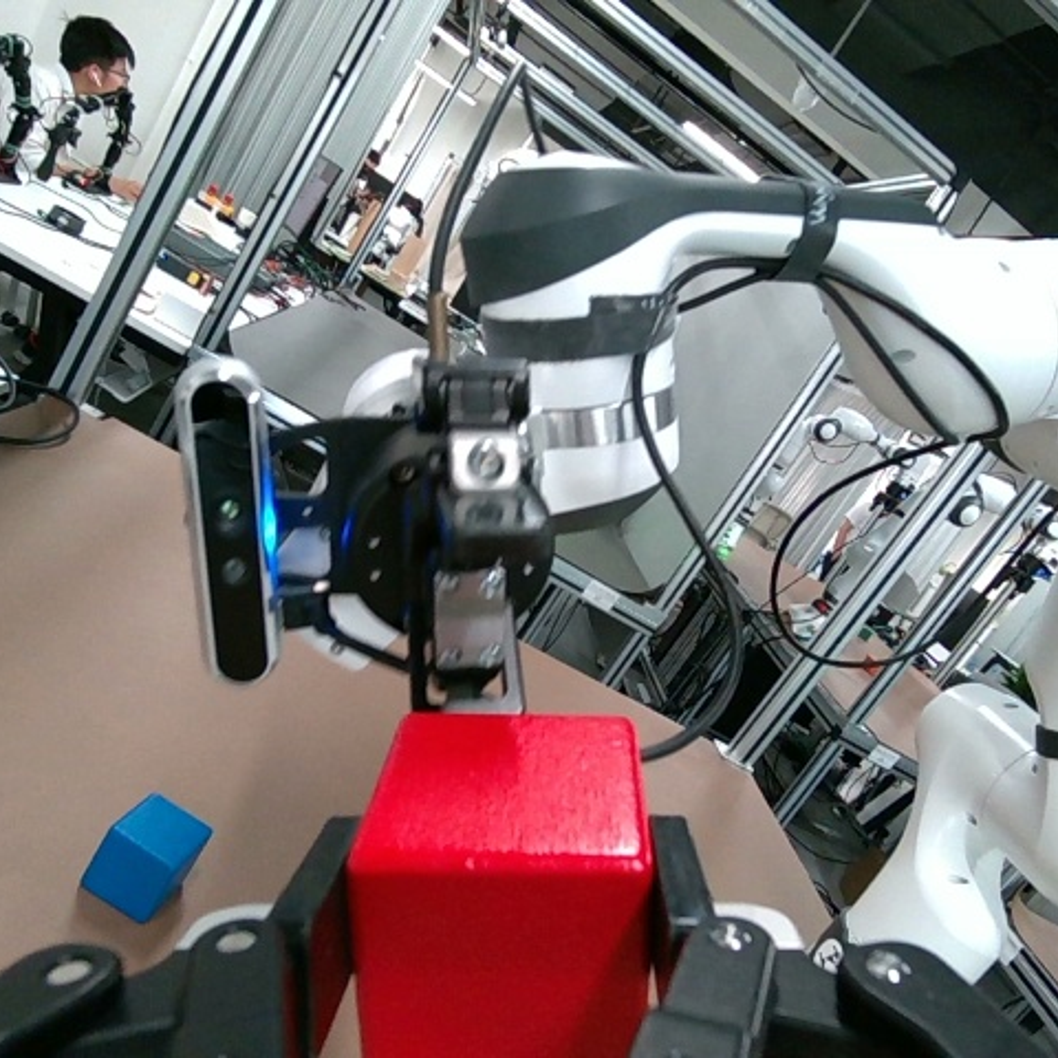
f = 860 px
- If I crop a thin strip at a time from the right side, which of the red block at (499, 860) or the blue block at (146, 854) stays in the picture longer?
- the blue block
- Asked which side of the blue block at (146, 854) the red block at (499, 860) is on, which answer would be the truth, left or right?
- right
